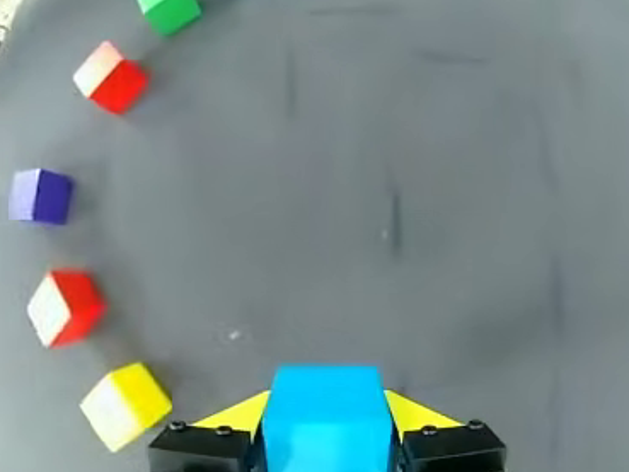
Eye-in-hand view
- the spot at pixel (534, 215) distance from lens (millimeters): 153
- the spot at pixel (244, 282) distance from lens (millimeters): 167
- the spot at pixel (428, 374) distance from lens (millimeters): 151
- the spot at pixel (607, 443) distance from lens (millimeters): 129
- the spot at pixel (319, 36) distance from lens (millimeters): 179
